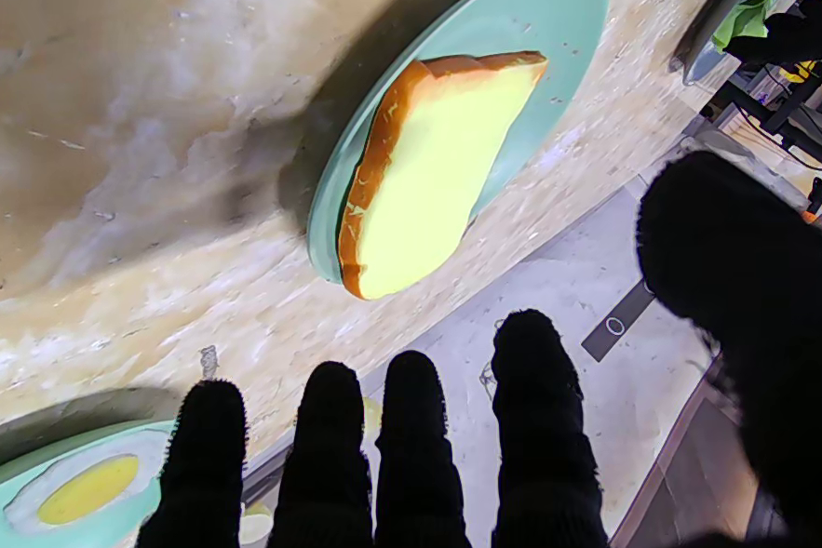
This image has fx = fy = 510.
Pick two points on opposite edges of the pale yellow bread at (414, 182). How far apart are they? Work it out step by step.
Real size ~ 12.4 cm
Endpoints: (357, 296), (477, 58)
Size in pixels = sqrt((477 - 357)**2 + (296 - 58)**2) = 267 px
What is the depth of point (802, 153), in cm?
113.1
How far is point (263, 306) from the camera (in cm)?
26.5
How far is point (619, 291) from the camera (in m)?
0.784
